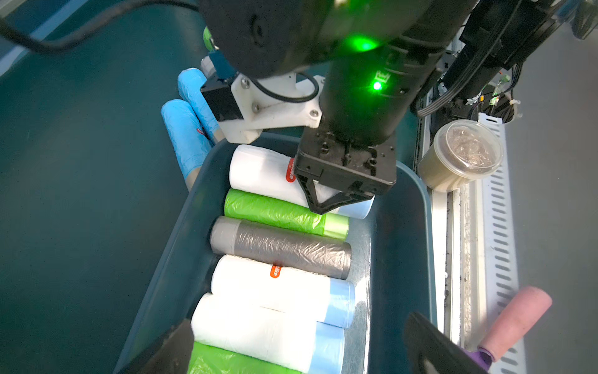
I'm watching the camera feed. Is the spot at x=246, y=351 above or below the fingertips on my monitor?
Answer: below
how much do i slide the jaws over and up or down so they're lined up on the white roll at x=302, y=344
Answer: 0.7 cm to the right, then 11.0 cm down
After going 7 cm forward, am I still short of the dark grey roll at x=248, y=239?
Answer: yes
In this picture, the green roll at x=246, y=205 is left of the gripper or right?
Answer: left
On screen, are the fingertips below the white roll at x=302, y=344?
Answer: no
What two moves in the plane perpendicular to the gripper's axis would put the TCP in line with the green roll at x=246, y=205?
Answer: 5.7 cm to the left, then 3.0 cm down
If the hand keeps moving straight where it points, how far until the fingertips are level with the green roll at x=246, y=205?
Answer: approx. 15.5 cm
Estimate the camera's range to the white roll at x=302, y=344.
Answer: approx. 19.3 cm
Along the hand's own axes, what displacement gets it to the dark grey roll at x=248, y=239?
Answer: 5.1 cm to the left, then 5.3 cm down, then 12.5 cm forward
